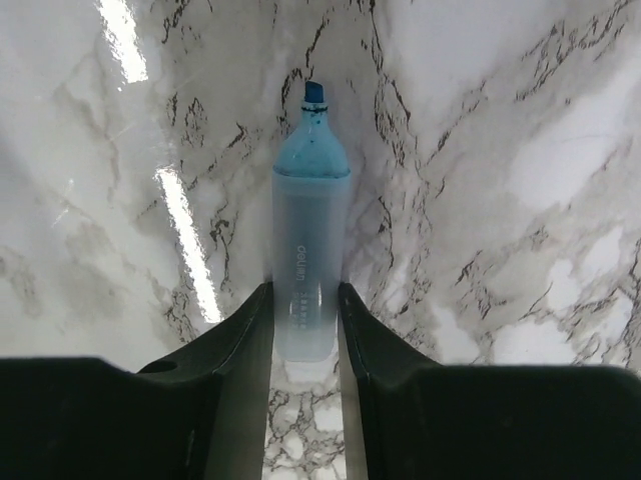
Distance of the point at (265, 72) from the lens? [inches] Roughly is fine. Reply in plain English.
Relative to the camera, the point at (265, 72) sits at a depth of 4 inches.
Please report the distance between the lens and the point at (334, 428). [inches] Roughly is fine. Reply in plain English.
The image puts the point at (334, 428) at a depth of 8 inches.
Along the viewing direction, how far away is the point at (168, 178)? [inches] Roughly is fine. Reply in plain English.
The point at (168, 178) sits 5 inches from the camera.
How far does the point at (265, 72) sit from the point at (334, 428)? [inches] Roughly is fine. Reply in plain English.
The Euclidean distance from the point at (334, 428) to the point at (265, 72) measures 7 inches.
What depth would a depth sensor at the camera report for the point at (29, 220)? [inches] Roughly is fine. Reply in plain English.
The distance from the camera to the point at (29, 220) is 5 inches.
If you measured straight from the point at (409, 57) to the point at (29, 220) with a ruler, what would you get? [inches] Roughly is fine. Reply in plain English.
The Euclidean distance from the point at (409, 57) to the point at (29, 220) measures 5 inches.
